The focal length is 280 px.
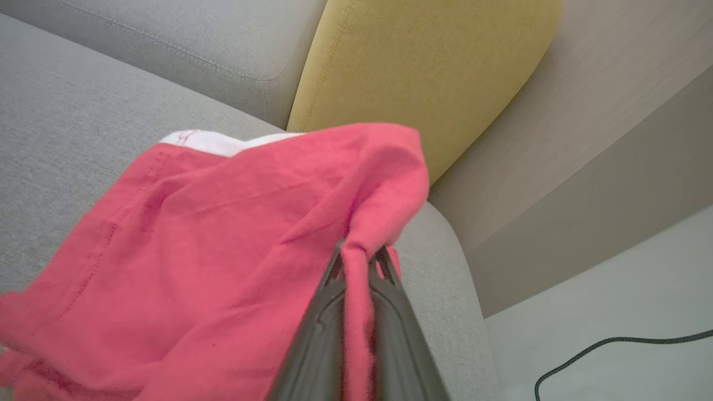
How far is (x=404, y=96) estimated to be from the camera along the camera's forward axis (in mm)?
406

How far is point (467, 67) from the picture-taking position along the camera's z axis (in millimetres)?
377

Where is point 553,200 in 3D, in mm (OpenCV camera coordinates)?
(265, -31, 364)

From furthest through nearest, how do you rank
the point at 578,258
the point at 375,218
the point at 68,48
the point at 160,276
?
the point at 578,258, the point at 68,48, the point at 160,276, the point at 375,218

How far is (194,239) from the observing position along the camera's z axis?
0.119 meters

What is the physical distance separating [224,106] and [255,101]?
16.7 cm

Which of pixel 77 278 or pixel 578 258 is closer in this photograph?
pixel 77 278

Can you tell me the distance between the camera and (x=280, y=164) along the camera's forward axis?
0.110 metres

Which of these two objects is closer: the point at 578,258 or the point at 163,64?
the point at 163,64

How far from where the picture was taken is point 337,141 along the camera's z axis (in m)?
0.109

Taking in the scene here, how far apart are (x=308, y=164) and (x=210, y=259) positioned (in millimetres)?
57

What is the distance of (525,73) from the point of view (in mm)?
394

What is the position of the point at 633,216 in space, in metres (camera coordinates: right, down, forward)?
(0.407, -0.009, 0.389)

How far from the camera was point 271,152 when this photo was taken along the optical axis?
0.371ft

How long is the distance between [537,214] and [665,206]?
7.48 inches

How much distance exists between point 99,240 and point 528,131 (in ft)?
1.616

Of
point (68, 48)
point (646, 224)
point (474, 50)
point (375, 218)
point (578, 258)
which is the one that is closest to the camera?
point (375, 218)

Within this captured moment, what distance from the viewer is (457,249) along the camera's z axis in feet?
1.385

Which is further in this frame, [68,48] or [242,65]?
[242,65]

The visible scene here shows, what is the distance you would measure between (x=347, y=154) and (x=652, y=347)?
0.547 m

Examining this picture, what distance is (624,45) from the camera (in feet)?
1.016

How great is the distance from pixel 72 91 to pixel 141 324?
263 millimetres

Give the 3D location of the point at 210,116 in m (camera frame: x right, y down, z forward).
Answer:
(-0.164, -0.119, 0.304)
